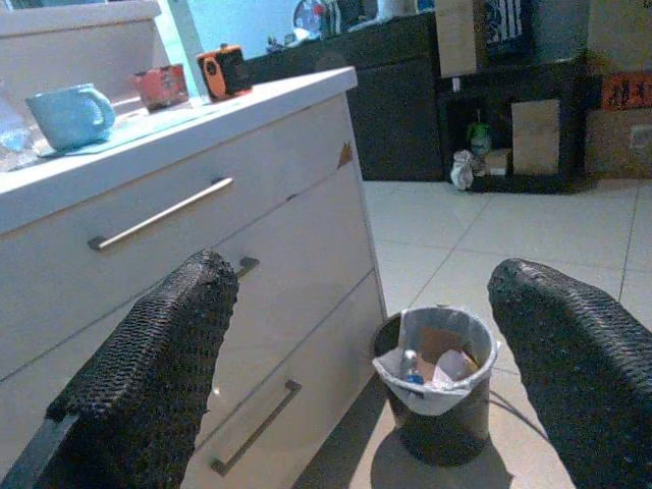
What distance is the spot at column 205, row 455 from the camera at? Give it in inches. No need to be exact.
23 inches
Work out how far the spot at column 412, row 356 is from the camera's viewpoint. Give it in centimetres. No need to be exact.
88 centimetres
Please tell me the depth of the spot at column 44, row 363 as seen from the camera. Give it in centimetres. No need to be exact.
41 centimetres
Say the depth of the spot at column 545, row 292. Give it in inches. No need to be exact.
3 inches
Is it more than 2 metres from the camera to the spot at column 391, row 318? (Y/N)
N
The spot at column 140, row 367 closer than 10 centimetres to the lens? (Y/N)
Y
